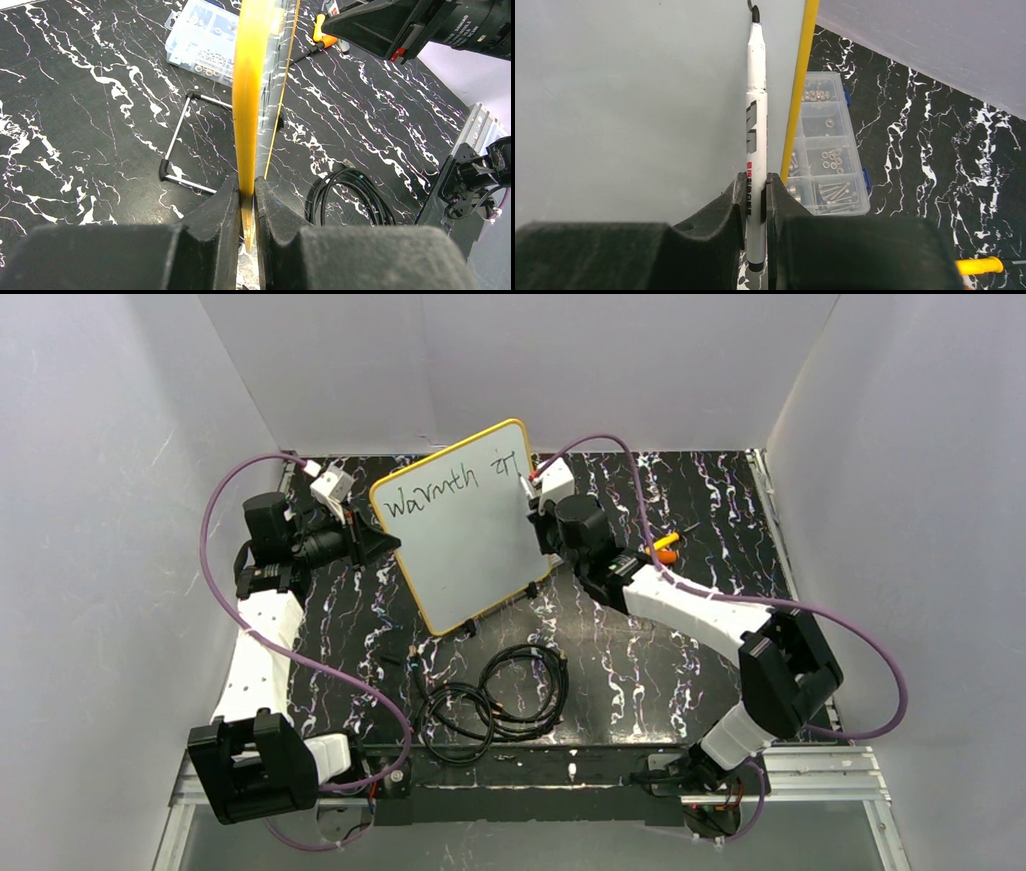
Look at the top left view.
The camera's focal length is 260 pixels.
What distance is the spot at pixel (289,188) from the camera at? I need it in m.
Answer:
The camera is 0.427 m from the spot at pixel (289,188).
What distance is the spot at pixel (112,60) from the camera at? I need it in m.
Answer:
The camera is 0.410 m from the spot at pixel (112,60).
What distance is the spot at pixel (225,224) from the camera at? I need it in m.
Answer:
The camera is 0.078 m from the spot at pixel (225,224).
